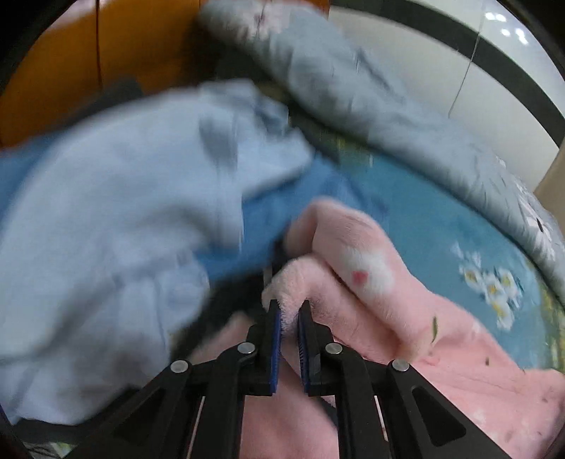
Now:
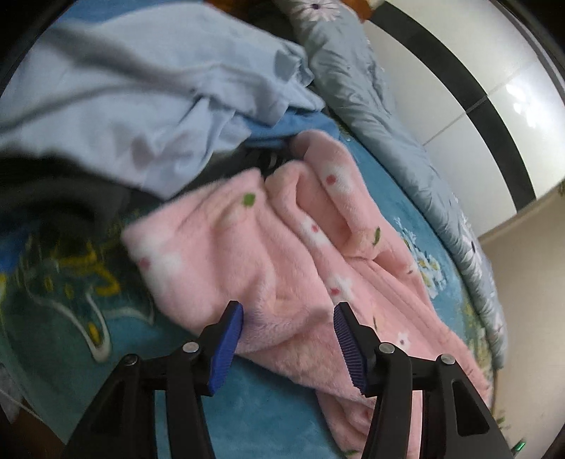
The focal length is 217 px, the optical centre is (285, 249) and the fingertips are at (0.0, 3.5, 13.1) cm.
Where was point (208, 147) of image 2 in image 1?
[161, 330]
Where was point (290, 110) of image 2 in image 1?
[266, 194]
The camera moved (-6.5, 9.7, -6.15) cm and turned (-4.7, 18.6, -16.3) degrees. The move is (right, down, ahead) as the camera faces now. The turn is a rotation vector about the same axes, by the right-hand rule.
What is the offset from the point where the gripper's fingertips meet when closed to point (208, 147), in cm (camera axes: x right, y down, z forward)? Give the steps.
In image 1: (161, 330)
Lens distortion: too large to triangulate
Estimated depth ≈ 14.8 cm
Right of the camera ≈ -6.0 cm
Down from the camera ≈ -7.9 cm
Offset = (right, down, depth) - fingertips = (-6.0, -7.9, 14.8) - (0.0, 3.5, 13.1) = (-6.0, -11.4, 1.7) cm
Would the fingertips close on that exact spot? no
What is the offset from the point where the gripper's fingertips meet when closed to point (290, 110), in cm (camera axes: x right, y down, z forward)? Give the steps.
In image 1: (266, 194)
Lens distortion: noticeable, but triangulation still works here
Corrected for the turn = (266, 194) rotated by (4.7, -18.6, 16.3) degrees = (211, 156)
Disparity in x = 211 - 290 = -79 px
Pixels from centre = 211 - 285 = -74 px
Depth = (focal length * move right - pixels from centre * move ahead) / disparity = (217 * (-6.5) - (-74) * (-6.15)) / (-79) = (-1410.5 - 455.1) / (-79) = -1865.6 / (-79) = 23.6 cm
Right of the camera ≈ 0.6 cm
Down from the camera ≈ -17.7 cm
Offset = (right, down, depth) - fingertips = (0.6, -17.7, 23.6) - (0.0, 3.5, 13.1) = (0.6, -21.2, 10.5) cm
Would the fingertips close on that exact spot? no
